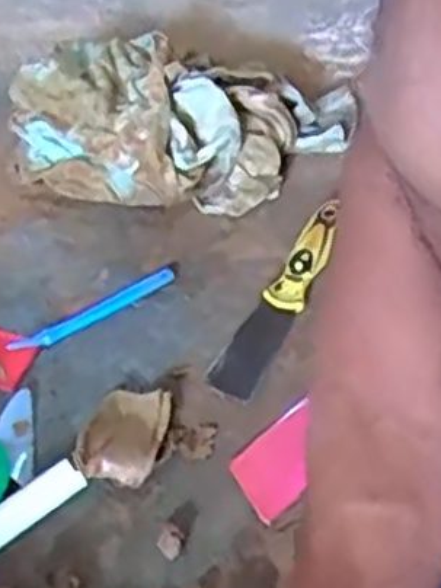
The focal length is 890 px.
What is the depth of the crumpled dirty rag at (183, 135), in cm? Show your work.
Opposite edges: (8, 92), (353, 131)
Actual span parallel to the image plane ≈ 31.3 cm
Span in the image = √((353 - 8)² + (131 - 92)²) = 347 px
Distance = focal length × actual span / span in the image = 890 × 31.3 / 347 = 80.3 cm
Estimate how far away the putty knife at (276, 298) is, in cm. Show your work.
Opposite edges: (339, 205), (216, 390)
Actual span parallel to the image plane ≈ 16.7 cm
Span in the image = √((339 - 216)² + (390 - 205)²) = 222 px
Distance = focal length × actual span / span in the image = 890 × 16.7 / 222 = 67.0 cm
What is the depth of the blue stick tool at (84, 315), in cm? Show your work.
Opposite edges: (9, 350), (175, 268)
Actual span parallel to the image plane ≈ 14.3 cm
Span in the image = √((175 - 9)² + (350 - 268)²) = 185 px
Distance = focal length × actual span / span in the image = 890 × 14.3 / 185 = 68.8 cm
